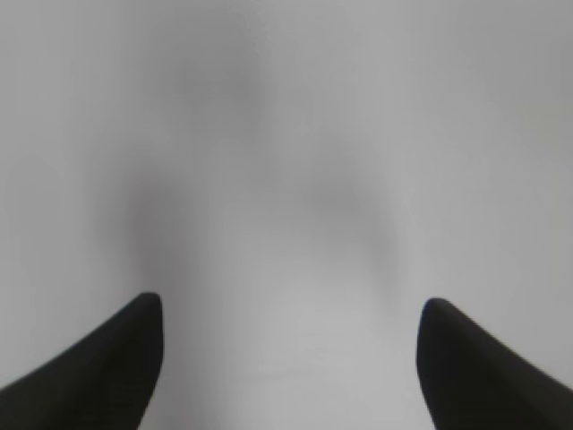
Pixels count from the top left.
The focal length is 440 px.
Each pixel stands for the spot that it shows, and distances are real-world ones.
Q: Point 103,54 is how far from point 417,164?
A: roughly 0.191 meters
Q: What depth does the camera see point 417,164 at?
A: 0.242 meters from the camera.
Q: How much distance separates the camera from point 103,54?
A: It's 0.259 meters away.
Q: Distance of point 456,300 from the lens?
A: Depth: 0.235 meters.
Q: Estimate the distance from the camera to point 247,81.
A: Point 247,81 sits about 0.252 meters away.
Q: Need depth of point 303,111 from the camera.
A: The depth is 0.248 meters.
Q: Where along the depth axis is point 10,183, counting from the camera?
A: Approximately 0.256 meters.
